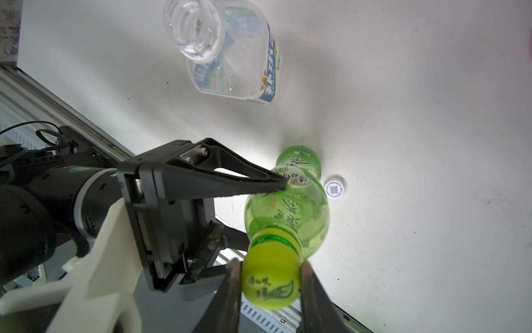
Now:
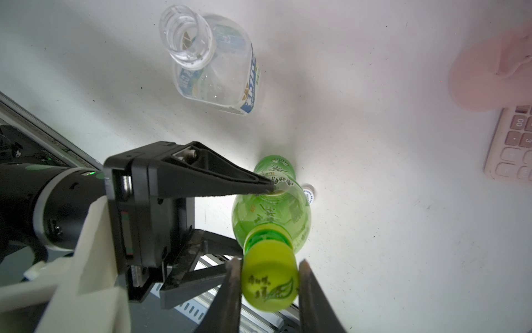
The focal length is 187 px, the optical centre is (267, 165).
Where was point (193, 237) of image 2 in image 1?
[213, 232]
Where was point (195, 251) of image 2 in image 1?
[214, 247]
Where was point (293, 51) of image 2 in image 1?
[320, 26]
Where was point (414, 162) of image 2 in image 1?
[470, 147]
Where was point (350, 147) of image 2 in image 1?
[387, 133]
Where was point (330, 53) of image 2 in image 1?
[364, 24]
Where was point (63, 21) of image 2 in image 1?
[96, 25]
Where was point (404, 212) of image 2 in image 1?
[455, 207]
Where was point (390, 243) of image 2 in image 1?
[435, 240]
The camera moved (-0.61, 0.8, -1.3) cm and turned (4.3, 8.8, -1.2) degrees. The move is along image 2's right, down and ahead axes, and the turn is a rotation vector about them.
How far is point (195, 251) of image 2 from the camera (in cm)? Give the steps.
In image 1: (214, 247)
Lens distortion: small, but non-square pixels can throw off triangulation
Estimated depth ≈ 16.2 cm
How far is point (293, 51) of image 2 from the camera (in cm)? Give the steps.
In image 1: (320, 26)
Lens distortion: small, but non-square pixels can throw off triangulation
Estimated depth ≈ 28.6 cm
